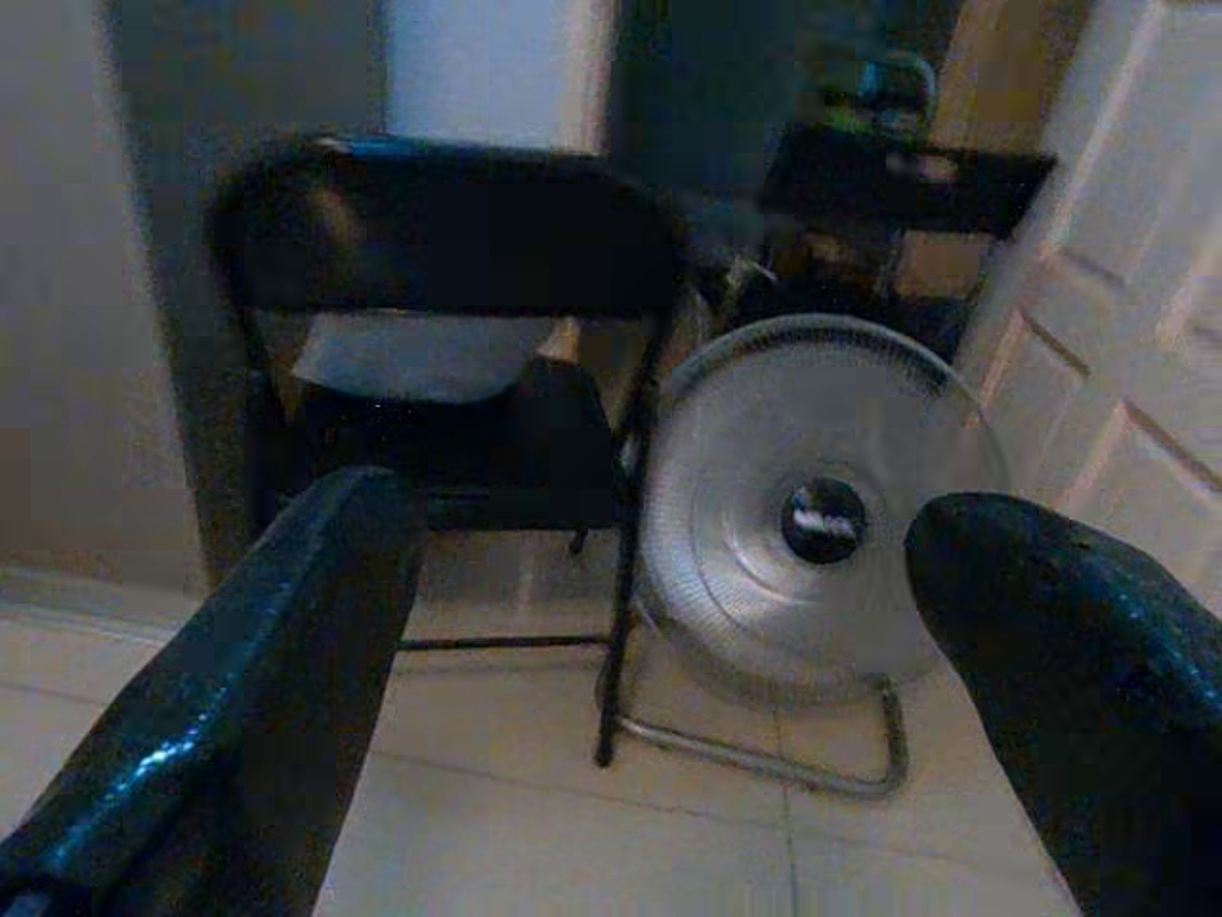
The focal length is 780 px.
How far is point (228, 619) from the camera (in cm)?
6.7
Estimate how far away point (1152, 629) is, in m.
0.066
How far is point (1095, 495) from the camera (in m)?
0.903
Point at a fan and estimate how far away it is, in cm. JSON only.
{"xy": [808, 434], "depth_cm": 83.0}
